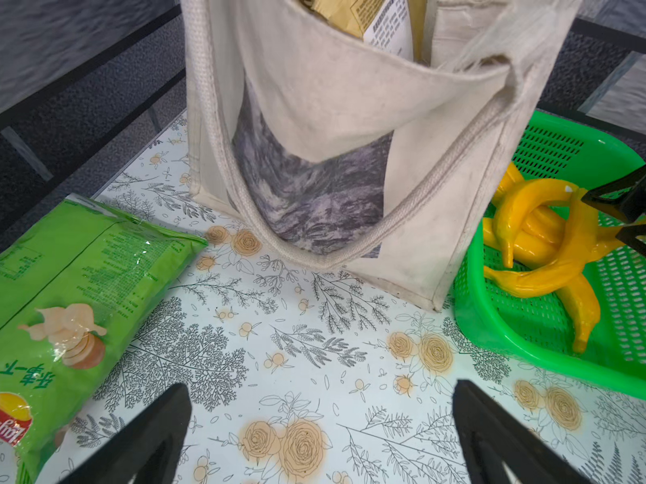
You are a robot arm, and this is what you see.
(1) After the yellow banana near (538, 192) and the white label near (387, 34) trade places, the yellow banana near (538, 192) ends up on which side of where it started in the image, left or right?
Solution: left
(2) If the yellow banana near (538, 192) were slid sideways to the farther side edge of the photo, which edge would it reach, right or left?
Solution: left
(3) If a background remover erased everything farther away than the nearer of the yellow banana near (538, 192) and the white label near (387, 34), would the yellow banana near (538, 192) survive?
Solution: no
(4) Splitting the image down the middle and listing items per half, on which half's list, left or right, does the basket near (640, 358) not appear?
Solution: left
